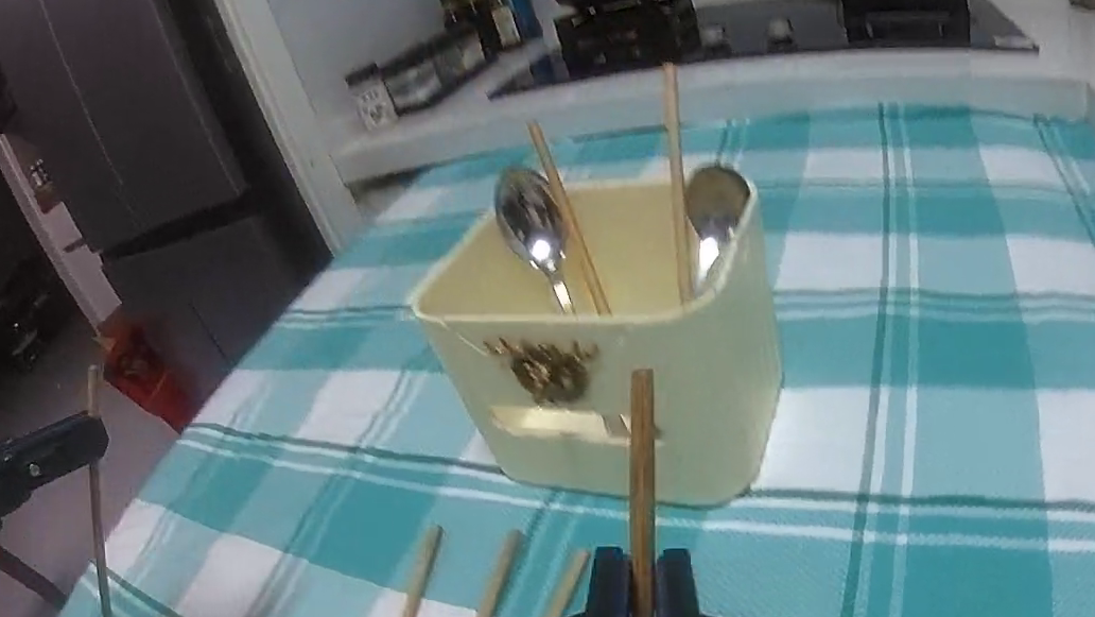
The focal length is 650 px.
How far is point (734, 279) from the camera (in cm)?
27.6
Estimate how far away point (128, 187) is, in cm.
100.0
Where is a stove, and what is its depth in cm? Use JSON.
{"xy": [851, 15], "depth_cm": 77.6}
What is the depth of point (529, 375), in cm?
30.0
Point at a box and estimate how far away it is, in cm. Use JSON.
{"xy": [544, 379], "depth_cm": 29.6}
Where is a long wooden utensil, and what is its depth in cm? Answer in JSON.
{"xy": [433, 537], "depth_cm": 36.0}
